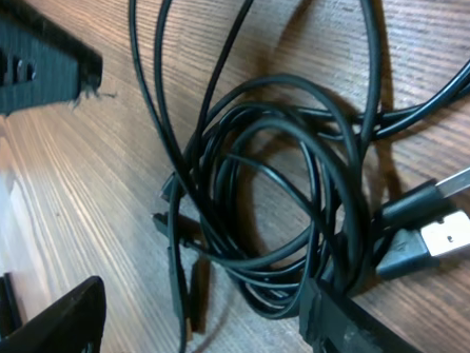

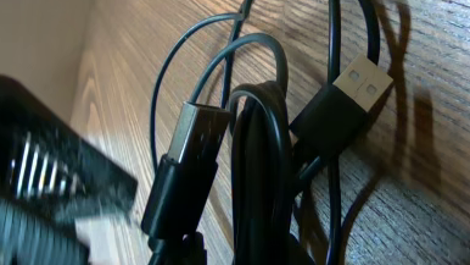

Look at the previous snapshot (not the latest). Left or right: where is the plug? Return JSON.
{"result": "right"}
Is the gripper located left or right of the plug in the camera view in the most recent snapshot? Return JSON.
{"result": "left"}
